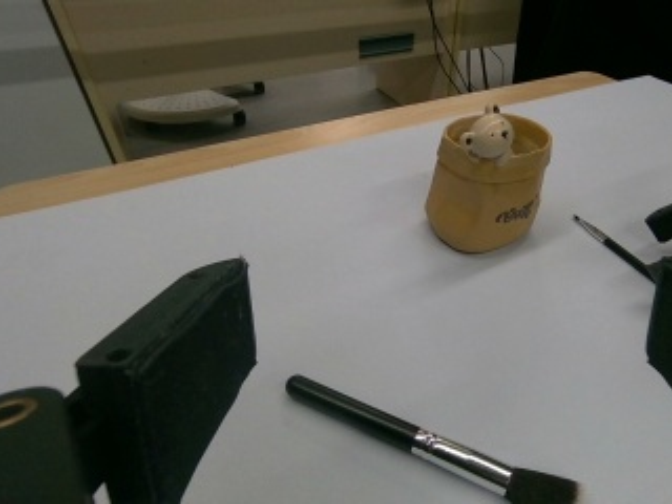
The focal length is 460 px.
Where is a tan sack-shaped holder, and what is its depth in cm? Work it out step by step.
Location: (481, 204)
Opposite edges: (435, 171), (537, 194)
Size in the image = √((537 - 435)² + (194 - 171)²) = 105 px
Physical size ≈ 7.3 cm
Depth = focal length × physical size / size in the image = 460 × 7.3 / 105 = 32.0 cm
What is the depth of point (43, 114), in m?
1.133
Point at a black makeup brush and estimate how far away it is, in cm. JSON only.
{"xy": [376, 425], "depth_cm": 22.0}
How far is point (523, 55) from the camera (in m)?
1.518
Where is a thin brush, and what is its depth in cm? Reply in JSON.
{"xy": [614, 246], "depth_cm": 34.2}
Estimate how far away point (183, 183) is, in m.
0.400
